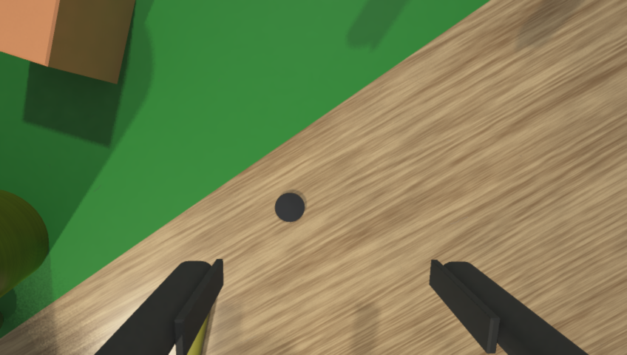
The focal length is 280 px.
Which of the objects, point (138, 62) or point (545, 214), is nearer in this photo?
point (138, 62)

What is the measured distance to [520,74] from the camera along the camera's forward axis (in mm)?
182

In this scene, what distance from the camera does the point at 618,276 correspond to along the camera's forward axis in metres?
0.212

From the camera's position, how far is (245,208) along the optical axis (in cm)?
18.6

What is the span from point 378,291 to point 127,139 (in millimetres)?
194

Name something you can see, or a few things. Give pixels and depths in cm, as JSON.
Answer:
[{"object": "coin", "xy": [289, 207], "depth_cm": 18.6}, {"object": "block", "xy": [68, 34], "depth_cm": 12.5}]

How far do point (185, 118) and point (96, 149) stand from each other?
58 mm

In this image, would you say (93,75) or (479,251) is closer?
(93,75)

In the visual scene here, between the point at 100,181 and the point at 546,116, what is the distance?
0.954 ft

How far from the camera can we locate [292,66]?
6.79 inches

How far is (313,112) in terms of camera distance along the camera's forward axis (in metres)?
0.178

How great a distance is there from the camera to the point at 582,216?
0.663 feet

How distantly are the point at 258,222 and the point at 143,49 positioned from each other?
0.124 m

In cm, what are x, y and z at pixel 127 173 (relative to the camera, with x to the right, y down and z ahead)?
(-11.6, -0.3, 17.7)

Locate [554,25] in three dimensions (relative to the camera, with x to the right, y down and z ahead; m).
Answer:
(0.152, -0.096, 0.179)

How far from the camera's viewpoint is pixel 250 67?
171mm

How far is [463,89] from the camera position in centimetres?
18.2

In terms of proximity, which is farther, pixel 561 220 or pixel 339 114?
pixel 561 220
